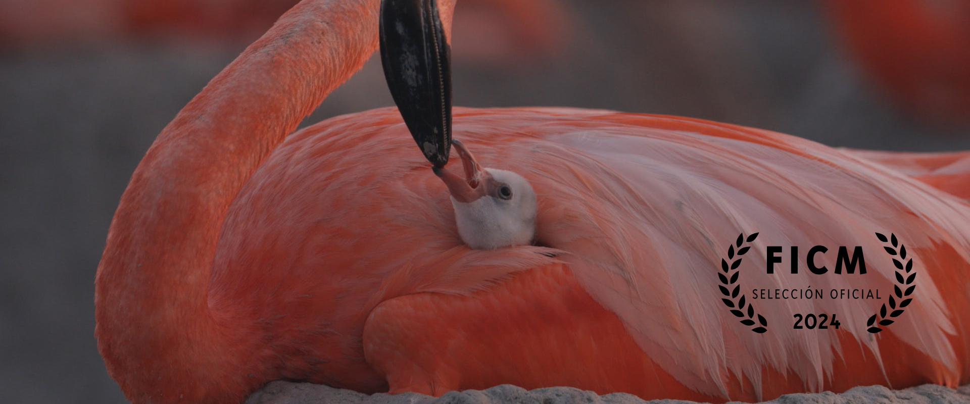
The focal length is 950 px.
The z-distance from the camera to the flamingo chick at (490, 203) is 0.499 m.
